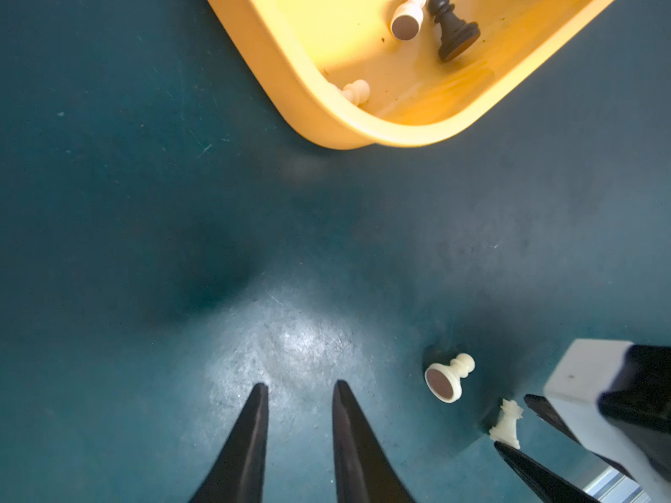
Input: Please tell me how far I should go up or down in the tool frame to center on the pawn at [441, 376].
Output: The TCP, moving up or down in gripper coordinates to center on the pawn at [441, 376], needs to go 57 mm down.
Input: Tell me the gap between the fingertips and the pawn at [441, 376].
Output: Straight-line range from the fingertips to the pawn at [441, 376]: 119 mm.
